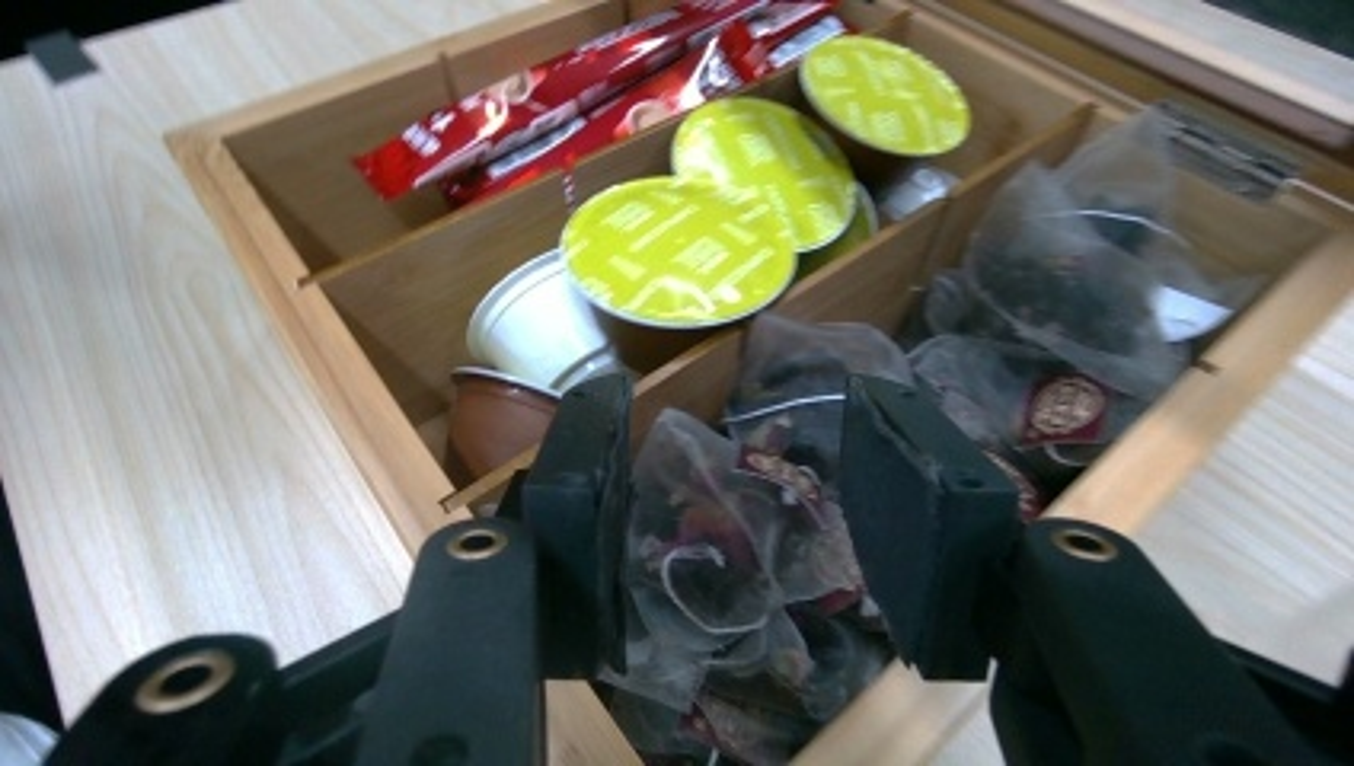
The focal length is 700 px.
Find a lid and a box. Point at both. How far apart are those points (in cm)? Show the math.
Lid: pixel (675, 244), depth ≈ 15.5 cm
Box: pixel (375, 272), depth ≈ 16.4 cm
Gap in the image plane ≈ 7.1 cm
Depth gap = 16.4 - 15.5 = 0.9 cm
Total distance = √(gap in the image plane² + depth gap²) = √(7.1² + 0.9²) = 7.2 cm
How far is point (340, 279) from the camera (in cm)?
15.9
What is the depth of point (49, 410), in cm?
22.2
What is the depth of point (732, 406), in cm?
16.3
